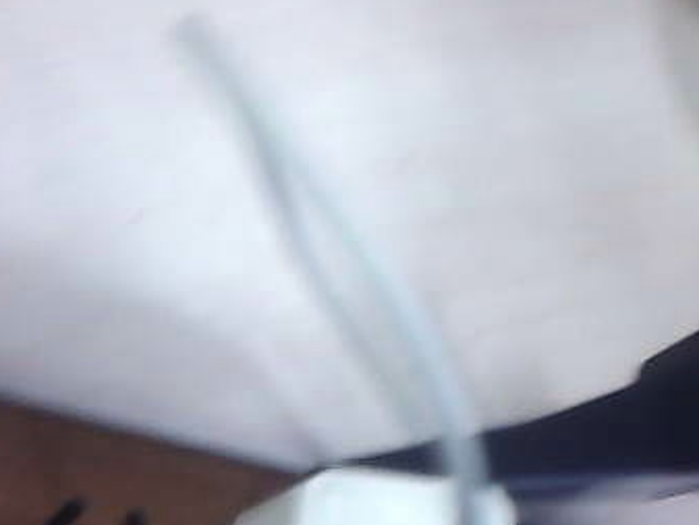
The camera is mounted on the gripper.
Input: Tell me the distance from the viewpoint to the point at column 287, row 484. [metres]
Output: about 0.203 metres
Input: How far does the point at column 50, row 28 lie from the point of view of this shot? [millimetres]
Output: about 245 millimetres
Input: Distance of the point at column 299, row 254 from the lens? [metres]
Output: about 0.250 metres
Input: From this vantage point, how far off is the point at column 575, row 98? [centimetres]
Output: about 28.7 centimetres
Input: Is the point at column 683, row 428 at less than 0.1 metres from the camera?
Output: nope
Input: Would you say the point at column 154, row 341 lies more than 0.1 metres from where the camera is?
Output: yep
